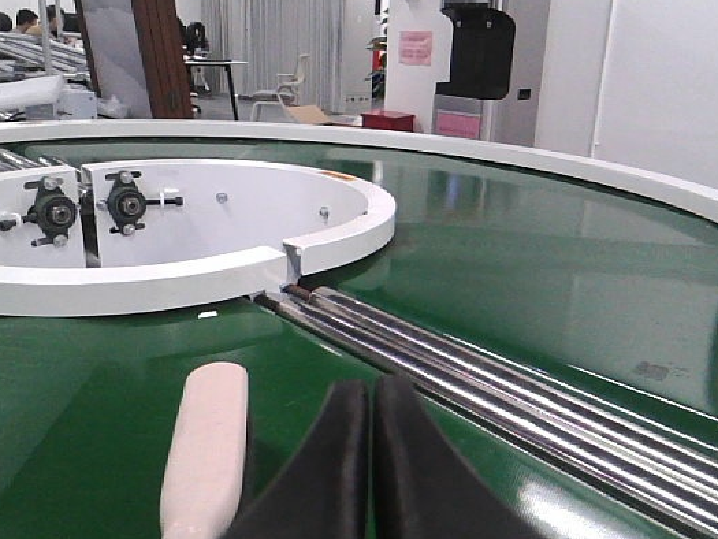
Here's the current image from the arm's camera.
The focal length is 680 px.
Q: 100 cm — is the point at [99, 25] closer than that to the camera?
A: no
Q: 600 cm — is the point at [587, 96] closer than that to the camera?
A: yes
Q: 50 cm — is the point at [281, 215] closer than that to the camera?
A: no
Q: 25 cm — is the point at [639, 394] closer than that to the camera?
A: no
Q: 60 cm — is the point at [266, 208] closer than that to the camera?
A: no
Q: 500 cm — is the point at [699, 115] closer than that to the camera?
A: yes
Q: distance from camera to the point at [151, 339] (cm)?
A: 58.1 cm
